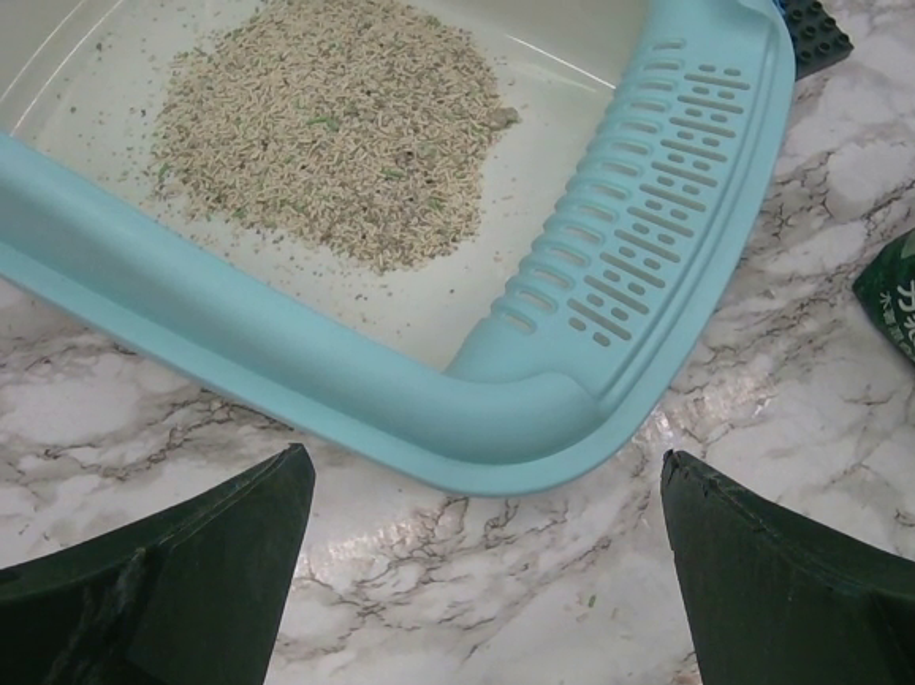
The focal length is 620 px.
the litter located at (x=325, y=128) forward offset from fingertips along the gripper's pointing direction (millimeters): 297
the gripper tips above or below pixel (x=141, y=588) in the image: above
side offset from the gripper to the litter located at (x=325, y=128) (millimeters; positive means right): -111
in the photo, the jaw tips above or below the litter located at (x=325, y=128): below
